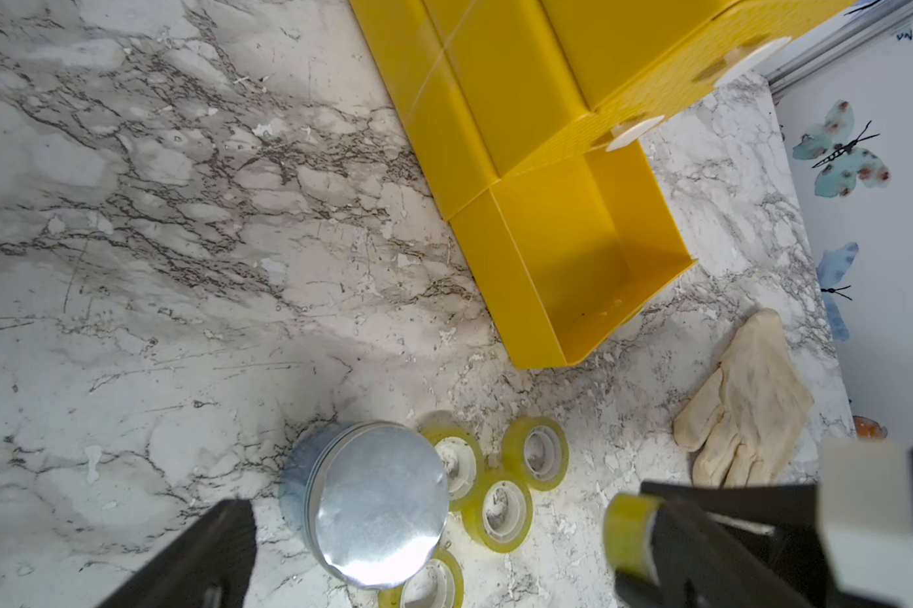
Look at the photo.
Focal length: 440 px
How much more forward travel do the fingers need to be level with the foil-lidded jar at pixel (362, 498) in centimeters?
~6.3 cm

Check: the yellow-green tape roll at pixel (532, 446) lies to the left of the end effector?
no

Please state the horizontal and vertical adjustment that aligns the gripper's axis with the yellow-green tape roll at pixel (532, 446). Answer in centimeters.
5.9 cm to the right, then 16.8 cm down

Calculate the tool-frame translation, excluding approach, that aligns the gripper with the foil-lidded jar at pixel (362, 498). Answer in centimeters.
3.8 cm to the left, then 7.5 cm down

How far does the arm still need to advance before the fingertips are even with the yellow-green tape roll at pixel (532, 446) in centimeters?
~17.6 cm

